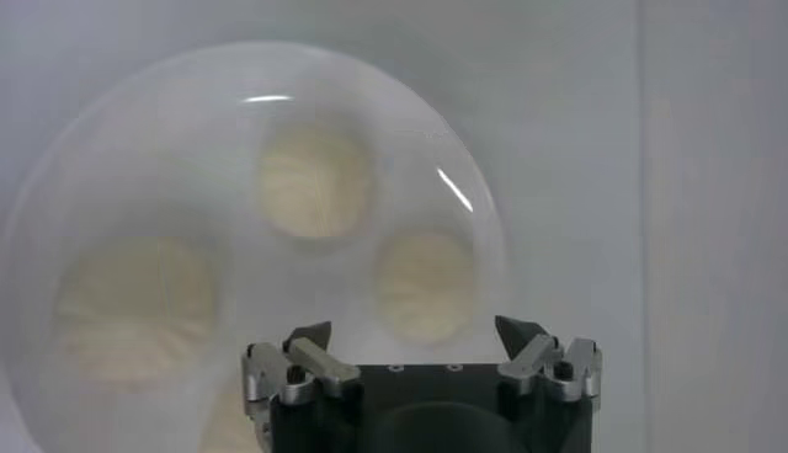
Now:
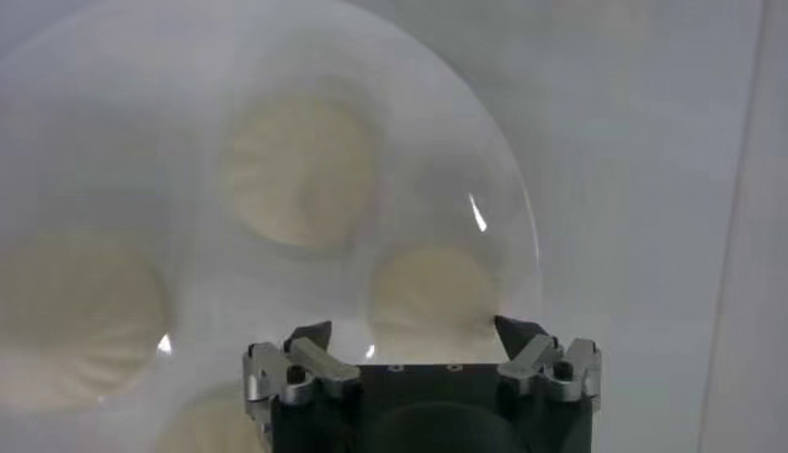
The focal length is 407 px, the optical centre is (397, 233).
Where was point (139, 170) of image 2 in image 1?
[185, 188]
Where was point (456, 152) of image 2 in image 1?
[430, 165]
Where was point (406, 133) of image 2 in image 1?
[392, 152]
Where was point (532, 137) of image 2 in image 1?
[484, 153]
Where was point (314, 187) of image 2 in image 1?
[324, 197]
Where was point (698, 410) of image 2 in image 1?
[638, 365]
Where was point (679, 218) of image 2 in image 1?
[599, 211]
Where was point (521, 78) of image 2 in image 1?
[470, 109]
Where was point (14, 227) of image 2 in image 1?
[85, 237]
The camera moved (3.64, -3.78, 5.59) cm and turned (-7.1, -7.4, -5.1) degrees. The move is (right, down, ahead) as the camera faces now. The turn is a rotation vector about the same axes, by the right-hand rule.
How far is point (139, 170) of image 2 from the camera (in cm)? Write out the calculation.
Same point in image 1: (185, 188)
Lens distortion: small
Without the rotation = (185, 188) rotated by (7.1, 7.4, 5.1) degrees = (251, 124)
Shift in x = 251 − 139 = 112 px
Pixels from centre = 251 − 397 = -146 px
Depth = (focal length × move right − pixels from centre × move ahead) / shift = (407 × 3.64 − (-146) × 5.59) / 112 = (1481.48 − (-816.14)) / 112 = 2297.62 / 112 = 20.5 cm
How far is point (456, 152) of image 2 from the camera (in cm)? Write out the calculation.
Same point in image 1: (430, 165)
Lens distortion: small
Without the rotation = (430, 165) rotated by (7.1, 7.4, 5.1) degrees = (494, 116)
Shift in x = 494 − 456 = 38 px
Pixels from centre = 494 − 397 = 97 px
Depth = (focal length × move right − pixels from centre × move ahead) / shift = (407 × 3.64 − 97 × 5.59) / 38 = (1481.48 − 542.23) / 38 = 939.25 / 38 = 24.7 cm
